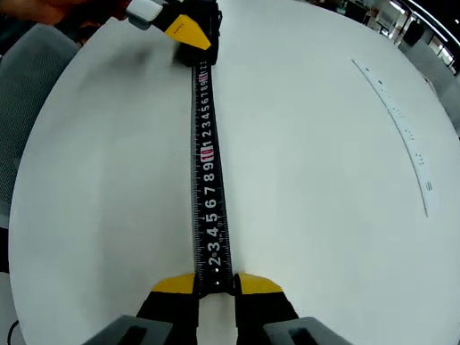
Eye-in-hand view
Q: How far back from the lens is the tape measure?
A. 2 inches
B. 9 inches
C. 4 inches
A: C. 4 inches
Q: Is the tape measure more than 1.4 inches in width?
A. Yes
B. No
A: B. No
